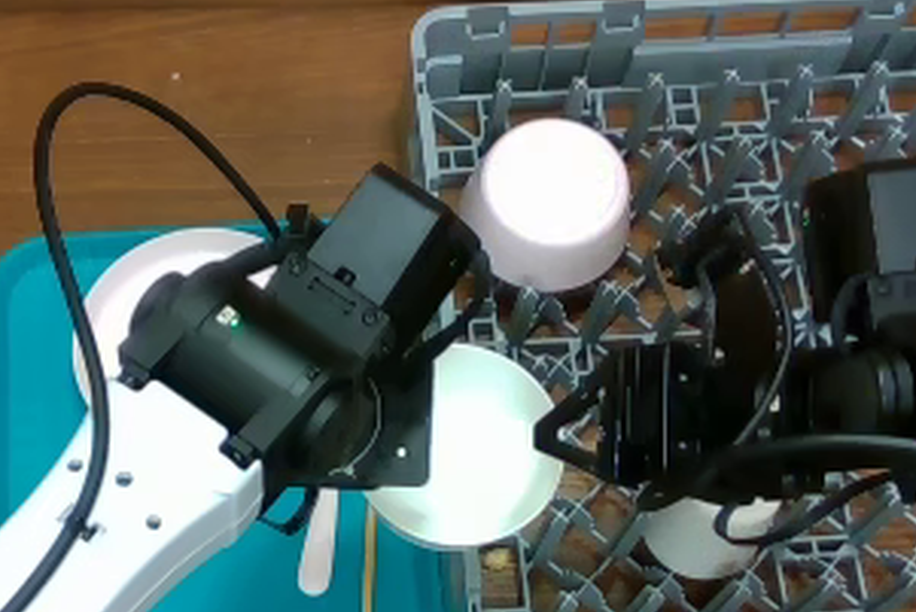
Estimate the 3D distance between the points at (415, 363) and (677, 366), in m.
0.121
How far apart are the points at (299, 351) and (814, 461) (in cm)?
26.5
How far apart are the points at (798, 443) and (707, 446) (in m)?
0.046
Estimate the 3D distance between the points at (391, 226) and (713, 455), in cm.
21.0
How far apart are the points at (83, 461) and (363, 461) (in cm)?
22.1
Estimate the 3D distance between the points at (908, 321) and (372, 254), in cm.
20.1
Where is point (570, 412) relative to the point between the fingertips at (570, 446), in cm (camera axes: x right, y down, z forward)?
-0.8, -1.6, -4.2
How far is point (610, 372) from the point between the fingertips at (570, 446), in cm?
8.3
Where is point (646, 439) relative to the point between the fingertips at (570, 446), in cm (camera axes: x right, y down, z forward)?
2.0, -0.1, -8.5
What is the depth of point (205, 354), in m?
0.482
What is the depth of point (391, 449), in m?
0.659
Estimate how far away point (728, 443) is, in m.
0.639
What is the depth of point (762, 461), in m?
0.633
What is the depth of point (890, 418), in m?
0.518
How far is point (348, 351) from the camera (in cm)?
49.2
